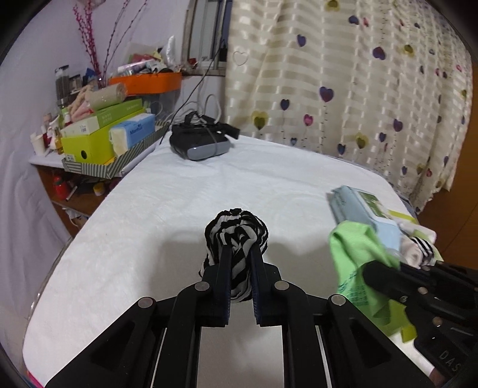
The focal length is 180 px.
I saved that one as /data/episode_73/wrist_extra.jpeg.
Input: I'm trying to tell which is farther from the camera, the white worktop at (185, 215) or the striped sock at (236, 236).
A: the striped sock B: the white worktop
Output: B
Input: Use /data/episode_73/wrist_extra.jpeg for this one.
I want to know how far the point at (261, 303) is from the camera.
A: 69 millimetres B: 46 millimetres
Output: A
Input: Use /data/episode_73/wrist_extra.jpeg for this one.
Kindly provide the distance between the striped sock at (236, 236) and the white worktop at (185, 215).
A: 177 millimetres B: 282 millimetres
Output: A
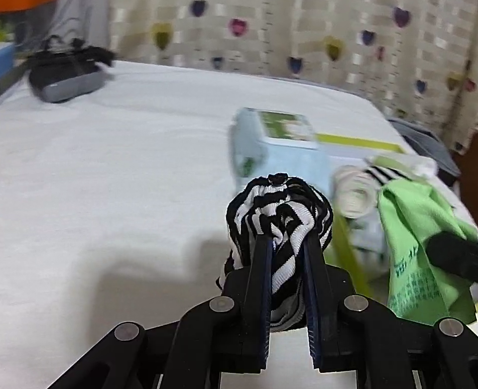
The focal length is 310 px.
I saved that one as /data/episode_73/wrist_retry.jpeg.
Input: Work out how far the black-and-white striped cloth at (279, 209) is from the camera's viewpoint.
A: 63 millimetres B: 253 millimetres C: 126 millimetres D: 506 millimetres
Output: C
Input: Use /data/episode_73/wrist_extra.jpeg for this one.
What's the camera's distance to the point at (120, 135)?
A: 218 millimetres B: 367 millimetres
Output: B
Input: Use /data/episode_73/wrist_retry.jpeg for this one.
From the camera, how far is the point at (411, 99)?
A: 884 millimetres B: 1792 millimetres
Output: A
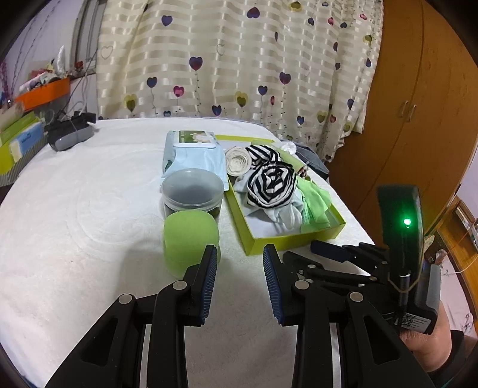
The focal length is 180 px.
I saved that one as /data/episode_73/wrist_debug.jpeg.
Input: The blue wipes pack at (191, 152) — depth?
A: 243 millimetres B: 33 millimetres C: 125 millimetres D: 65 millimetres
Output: A
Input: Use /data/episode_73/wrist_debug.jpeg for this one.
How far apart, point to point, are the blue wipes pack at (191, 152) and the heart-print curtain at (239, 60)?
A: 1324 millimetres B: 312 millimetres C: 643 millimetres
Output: C
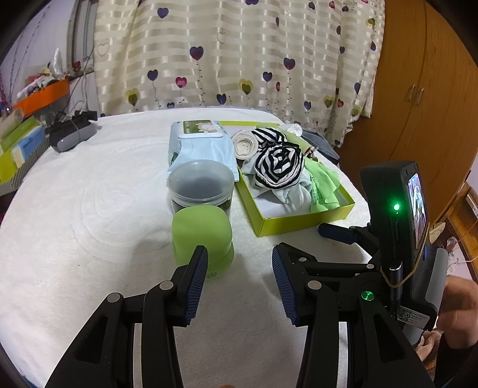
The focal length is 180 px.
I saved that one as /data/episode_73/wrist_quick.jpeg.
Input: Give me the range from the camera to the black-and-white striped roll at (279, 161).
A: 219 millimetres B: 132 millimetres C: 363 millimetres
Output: A
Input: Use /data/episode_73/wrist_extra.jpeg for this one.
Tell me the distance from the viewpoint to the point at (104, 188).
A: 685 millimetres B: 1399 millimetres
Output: A
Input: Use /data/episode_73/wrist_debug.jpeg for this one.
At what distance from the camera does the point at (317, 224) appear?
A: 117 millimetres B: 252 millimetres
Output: B
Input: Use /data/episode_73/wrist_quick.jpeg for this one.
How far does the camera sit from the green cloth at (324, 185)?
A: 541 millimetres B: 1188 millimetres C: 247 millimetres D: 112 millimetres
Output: C
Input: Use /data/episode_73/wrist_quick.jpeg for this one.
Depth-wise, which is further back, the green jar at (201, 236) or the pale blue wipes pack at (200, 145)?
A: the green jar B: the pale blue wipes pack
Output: B
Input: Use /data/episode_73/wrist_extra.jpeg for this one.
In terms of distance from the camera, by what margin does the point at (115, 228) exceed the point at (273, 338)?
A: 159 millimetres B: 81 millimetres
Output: B
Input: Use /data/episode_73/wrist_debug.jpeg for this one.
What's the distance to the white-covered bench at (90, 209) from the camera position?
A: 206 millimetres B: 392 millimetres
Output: A
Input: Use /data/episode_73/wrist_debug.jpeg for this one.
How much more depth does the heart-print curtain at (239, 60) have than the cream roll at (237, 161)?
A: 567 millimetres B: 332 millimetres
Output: B
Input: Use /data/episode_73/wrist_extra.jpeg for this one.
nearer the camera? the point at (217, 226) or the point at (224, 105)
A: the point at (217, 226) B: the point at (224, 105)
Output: A
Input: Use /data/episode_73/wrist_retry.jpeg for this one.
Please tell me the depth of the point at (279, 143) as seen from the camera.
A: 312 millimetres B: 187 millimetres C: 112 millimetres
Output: A
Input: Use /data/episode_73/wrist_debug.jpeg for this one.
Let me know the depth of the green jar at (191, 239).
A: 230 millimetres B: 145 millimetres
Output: B
